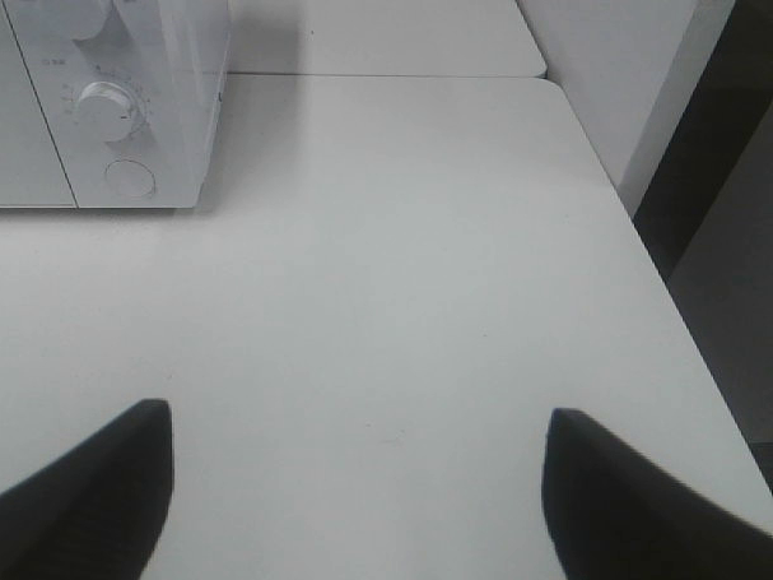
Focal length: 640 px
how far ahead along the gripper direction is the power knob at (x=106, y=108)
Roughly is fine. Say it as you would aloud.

Thirteen inches

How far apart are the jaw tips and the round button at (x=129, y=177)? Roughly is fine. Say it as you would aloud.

Sixteen inches

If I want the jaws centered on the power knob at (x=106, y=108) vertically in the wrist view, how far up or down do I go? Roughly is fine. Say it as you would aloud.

Up: one inch

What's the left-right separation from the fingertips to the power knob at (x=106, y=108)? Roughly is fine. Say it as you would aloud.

Left: six inches

